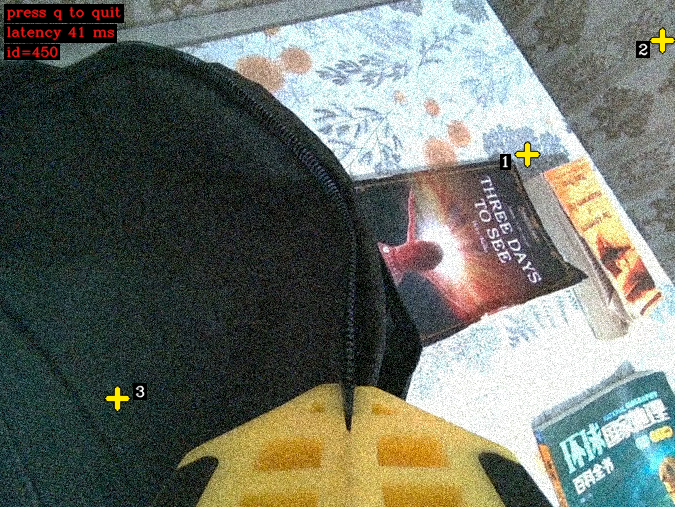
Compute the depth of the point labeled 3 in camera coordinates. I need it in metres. 0.193
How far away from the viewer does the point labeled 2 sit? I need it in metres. 0.457
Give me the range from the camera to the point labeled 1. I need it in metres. 0.454
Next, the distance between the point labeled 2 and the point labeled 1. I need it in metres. 0.198
